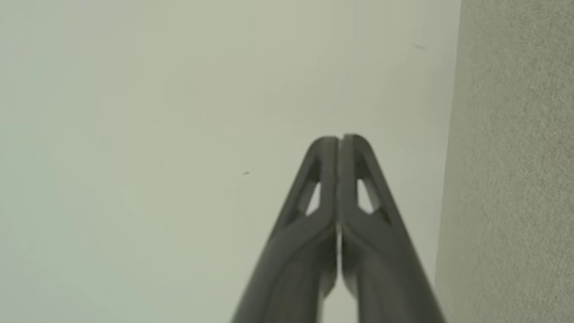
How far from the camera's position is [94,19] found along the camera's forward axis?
569 millimetres

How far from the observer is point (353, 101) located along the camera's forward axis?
57.0cm

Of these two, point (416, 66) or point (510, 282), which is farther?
point (416, 66)

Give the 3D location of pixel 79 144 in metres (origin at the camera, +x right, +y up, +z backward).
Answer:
(-0.246, 0.022, -0.626)

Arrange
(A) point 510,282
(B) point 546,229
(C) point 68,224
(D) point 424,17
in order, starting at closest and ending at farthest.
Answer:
1. (B) point 546,229
2. (A) point 510,282
3. (D) point 424,17
4. (C) point 68,224

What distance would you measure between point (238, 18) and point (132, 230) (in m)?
0.31

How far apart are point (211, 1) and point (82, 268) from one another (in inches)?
15.44

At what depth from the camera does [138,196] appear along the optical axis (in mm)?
648

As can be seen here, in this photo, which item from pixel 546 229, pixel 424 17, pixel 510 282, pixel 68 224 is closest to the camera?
pixel 546 229

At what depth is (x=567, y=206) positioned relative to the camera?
0.762 ft

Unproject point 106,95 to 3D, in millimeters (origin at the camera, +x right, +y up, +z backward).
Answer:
(-207, 78, -599)

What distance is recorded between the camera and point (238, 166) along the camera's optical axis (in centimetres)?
61.3

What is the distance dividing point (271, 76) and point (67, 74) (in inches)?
9.10

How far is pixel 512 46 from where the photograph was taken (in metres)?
0.29

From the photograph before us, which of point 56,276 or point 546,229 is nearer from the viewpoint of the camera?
point 546,229

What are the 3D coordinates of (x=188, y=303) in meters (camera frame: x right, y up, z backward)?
(-0.131, -0.192, -0.701)

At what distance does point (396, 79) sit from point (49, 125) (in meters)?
0.41

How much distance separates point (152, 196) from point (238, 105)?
6.55 inches

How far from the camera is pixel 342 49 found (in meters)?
0.55

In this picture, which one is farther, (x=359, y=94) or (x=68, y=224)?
(x=68, y=224)

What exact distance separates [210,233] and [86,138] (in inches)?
7.44

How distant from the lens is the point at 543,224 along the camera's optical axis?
0.26 meters

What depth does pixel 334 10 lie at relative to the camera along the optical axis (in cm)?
53.5
